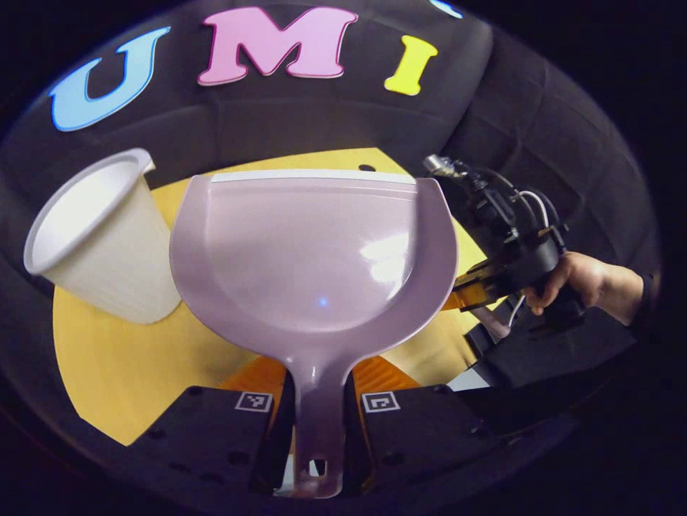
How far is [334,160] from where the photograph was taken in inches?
21.48

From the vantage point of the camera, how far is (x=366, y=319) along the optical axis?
145 mm

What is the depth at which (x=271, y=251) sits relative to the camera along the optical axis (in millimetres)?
147

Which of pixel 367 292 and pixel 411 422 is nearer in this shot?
pixel 411 422

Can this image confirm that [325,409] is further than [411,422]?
Yes

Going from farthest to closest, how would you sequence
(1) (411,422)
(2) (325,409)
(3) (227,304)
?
(3) (227,304) > (2) (325,409) > (1) (411,422)

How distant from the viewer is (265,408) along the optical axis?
0.202 feet

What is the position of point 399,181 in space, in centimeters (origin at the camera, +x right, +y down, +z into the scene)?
(4.5, -6.7, 16.7)

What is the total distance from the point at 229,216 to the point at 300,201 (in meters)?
0.05

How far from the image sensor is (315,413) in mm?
86

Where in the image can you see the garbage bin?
(99, 239)

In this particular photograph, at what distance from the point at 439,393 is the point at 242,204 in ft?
0.56

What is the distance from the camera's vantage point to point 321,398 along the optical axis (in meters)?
0.09

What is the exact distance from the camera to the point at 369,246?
0.16 metres

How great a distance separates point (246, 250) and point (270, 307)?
46 millimetres

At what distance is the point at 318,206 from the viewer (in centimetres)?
15.7

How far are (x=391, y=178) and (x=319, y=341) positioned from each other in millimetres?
142

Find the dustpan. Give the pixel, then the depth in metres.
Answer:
(317,251), 0.152 metres

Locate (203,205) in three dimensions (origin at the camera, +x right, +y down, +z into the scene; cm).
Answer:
(-10.1, -4.5, 14.1)
